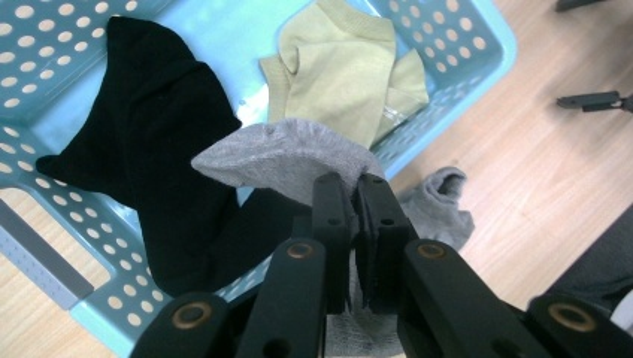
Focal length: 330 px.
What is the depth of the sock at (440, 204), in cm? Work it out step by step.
Real span ≈ 4.8 cm
Endpoints: (425, 179), (465, 243)
Span in pixels = √((465 - 425)² + (243 - 179)²) = 75 px
Distance = focal length · real span / span in pixels = 330 · 4.8 / 75 = 21.1 cm
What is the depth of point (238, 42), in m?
0.255
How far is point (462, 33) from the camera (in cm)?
21.6
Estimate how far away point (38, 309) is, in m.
0.248
